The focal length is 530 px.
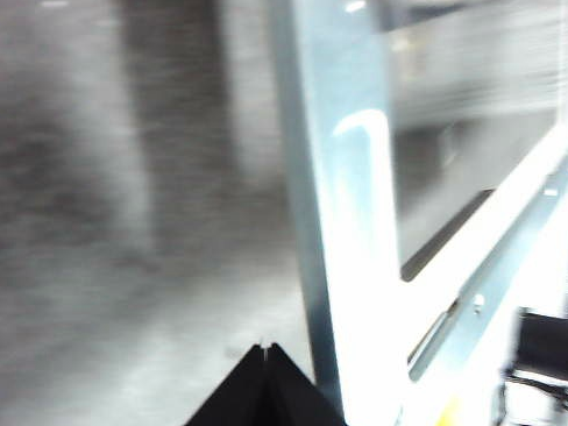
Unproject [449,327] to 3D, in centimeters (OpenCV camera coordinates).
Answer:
(6.1, 4.3, 19.7)

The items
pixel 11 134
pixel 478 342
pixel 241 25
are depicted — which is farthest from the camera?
pixel 478 342

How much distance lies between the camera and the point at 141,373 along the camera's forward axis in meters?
0.133

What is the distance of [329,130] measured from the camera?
0.397 feet

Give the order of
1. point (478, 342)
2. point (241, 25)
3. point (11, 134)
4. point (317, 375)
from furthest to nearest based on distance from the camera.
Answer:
point (478, 342) > point (241, 25) > point (317, 375) > point (11, 134)

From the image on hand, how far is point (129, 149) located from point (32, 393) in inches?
2.25

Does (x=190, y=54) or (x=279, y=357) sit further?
(x=190, y=54)

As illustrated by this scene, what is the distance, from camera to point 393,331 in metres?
0.146

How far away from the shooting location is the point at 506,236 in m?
0.271

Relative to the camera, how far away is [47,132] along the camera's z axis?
105mm

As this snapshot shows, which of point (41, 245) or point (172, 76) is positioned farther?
point (172, 76)

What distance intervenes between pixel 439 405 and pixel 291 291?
0.207 ft

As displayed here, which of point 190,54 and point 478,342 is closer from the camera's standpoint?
point 190,54

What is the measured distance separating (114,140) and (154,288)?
3.9 centimetres

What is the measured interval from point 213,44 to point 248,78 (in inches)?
0.68

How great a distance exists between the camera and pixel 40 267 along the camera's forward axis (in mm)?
107

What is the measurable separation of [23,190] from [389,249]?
0.090 metres

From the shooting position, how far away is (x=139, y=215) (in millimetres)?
127

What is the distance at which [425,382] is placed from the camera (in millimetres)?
172

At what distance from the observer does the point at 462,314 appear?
8.21 inches

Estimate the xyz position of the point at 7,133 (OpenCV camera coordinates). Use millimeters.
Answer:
(-52, -15, 99)

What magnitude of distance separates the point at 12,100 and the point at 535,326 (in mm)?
540

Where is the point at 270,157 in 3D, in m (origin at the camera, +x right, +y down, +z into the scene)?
(-0.004, -0.018, 0.170)
